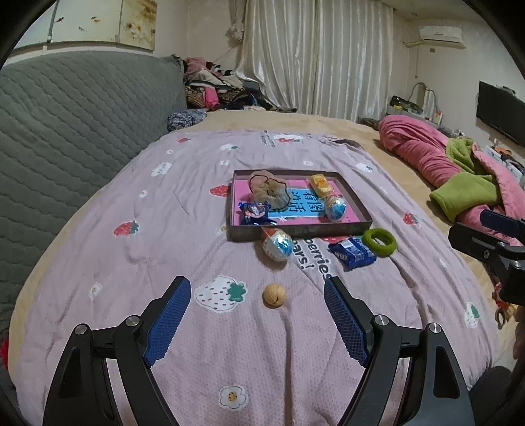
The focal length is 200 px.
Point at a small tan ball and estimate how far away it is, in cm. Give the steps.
Location: (274, 295)
Opposite edges: (268, 307), (280, 284)
Apparent size = √((280 − 268)² + (307 − 284)²) = 26 px
True size ≈ 3.7 cm
Distance from the camera = focal length × true size ÷ apparent size = 200 × 3.7 ÷ 26 = 28.5 cm
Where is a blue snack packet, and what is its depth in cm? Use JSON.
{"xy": [254, 211], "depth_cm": 41.1}
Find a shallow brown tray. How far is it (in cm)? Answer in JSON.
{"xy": [356, 199], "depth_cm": 46.6}
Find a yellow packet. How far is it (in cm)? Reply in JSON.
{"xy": [320, 183], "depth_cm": 50.3}
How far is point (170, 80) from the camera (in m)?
1.099
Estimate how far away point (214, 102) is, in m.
1.532
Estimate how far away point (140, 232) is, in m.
0.366
